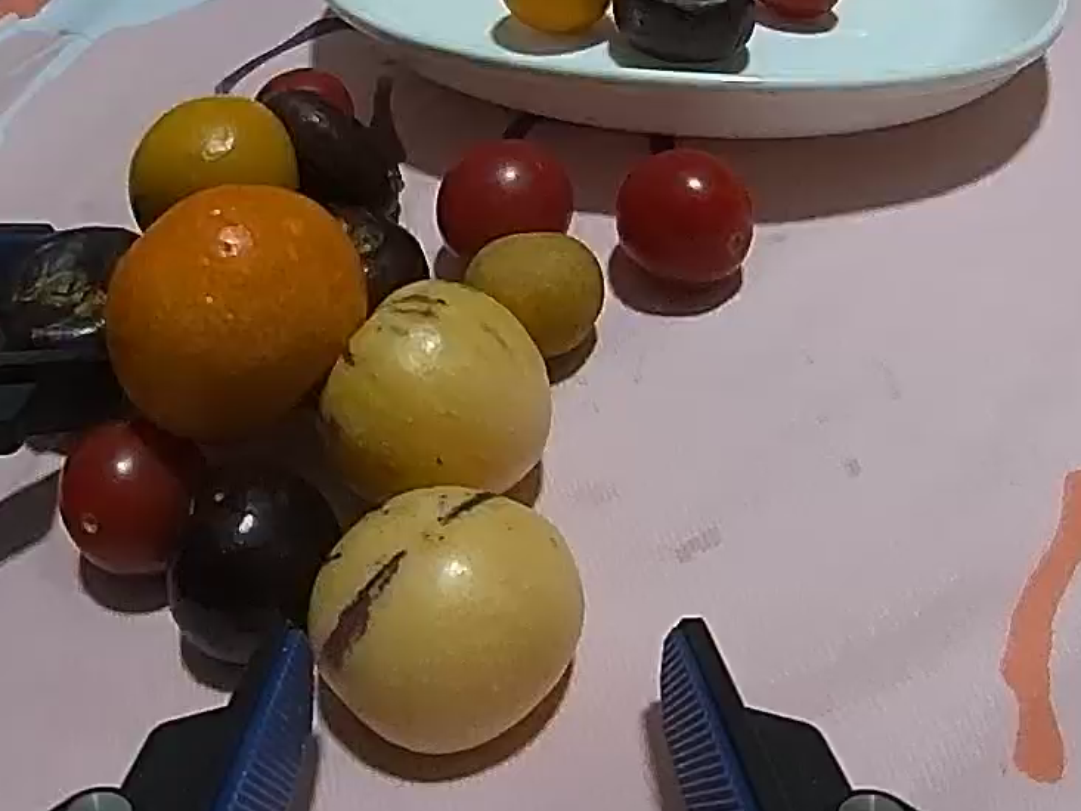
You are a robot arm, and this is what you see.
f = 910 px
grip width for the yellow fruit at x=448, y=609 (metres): 0.038
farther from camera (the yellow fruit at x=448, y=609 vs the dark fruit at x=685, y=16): dark fruit
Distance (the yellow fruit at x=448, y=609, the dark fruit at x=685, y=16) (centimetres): 18.6
